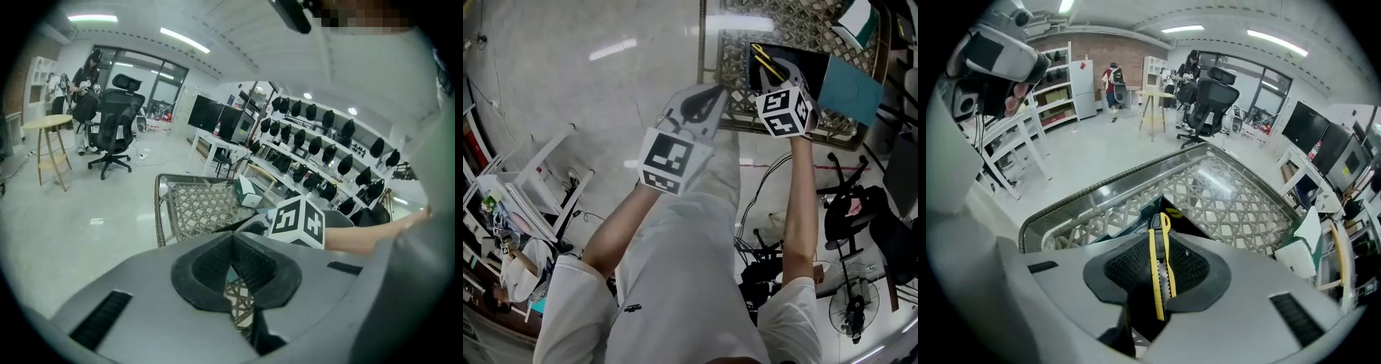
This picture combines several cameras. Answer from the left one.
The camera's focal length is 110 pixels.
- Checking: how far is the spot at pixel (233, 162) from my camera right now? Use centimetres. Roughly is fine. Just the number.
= 160
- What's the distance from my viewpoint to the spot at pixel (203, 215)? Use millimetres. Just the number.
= 374
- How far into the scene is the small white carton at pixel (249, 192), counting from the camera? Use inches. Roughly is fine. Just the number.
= 19
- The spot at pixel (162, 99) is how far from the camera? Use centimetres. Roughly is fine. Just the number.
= 286
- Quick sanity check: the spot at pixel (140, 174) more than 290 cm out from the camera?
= Nope
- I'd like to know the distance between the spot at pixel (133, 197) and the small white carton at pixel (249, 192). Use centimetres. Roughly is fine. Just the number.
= 123
